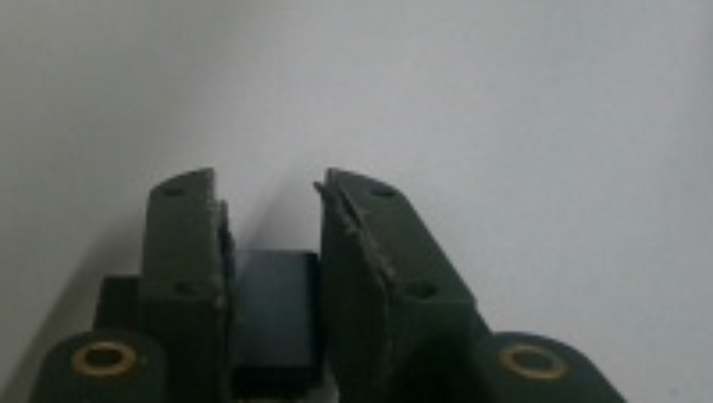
Between the surface at <532, 90> and the surface at <682, 215>, how far is it? (Unit: centimeters) No need to be exact. Just the number.
3

Depth estimate for the surface at <532, 90>, please. (Unit: centimeters) No need to be exact. Just the number.
14

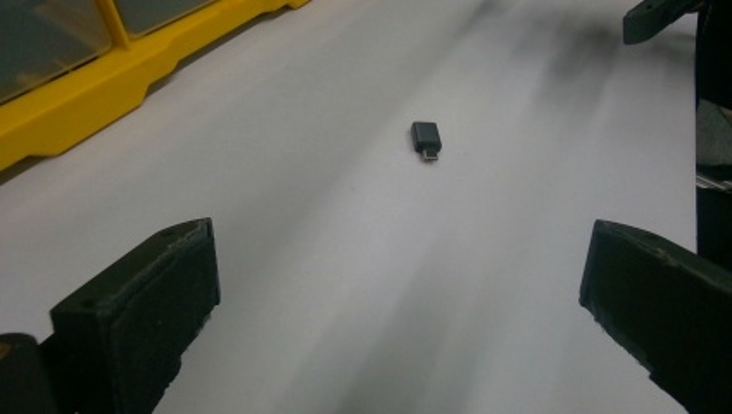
Between the adapter at pixel <425, 138> and the surface at <532, 338>, how far is it? (Unit: centimeters) No need to be exact. Just the number.
11

Depth estimate for the adapter at pixel <425, 138>, please. (Unit: centimeters) No need to be exact. Just the number.
21

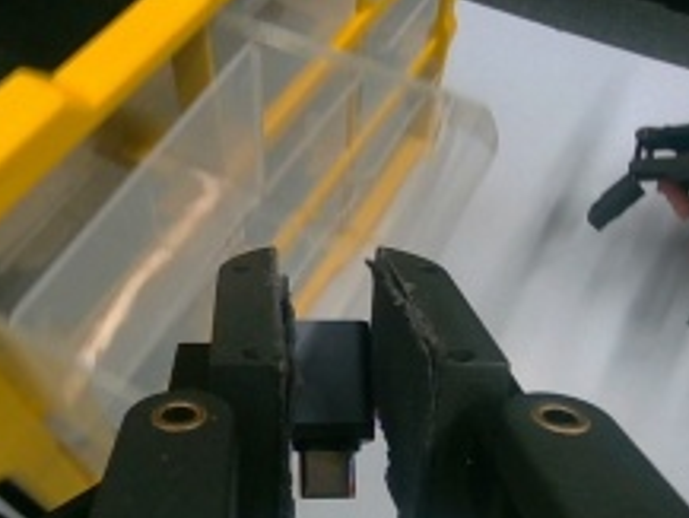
Between the small black plug-like block at pixel <331, 386> and the drawer at pixel <230, 182>, how far is it? (Unit: centimeters) No need to be exact. Just the number.
15

Depth estimate for the surface at <61, 36>, please. (Unit: centimeters) No need to be exact. Just the number.
18

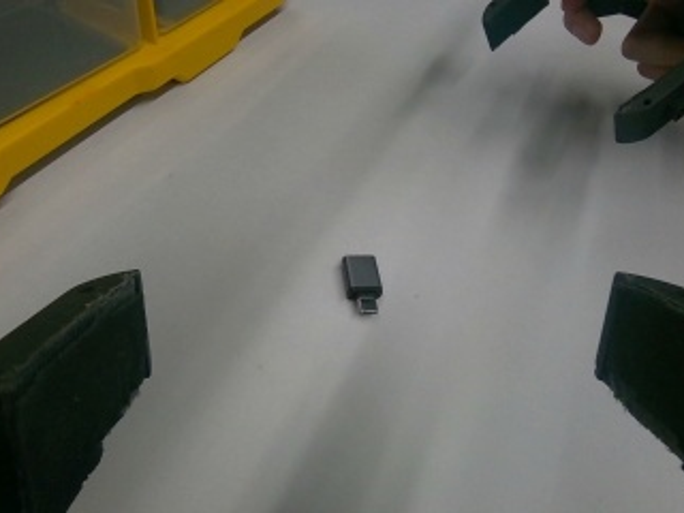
Between the surface at <456, 364> and the little adapter at pixel <362, 276>, how far is it? (Unit: centimeters) No need to be exact. Just the number.
5

Depth estimate for the surface at <439, 270>, please. (Unit: centimeters) No need to be exact. Just the number.
21

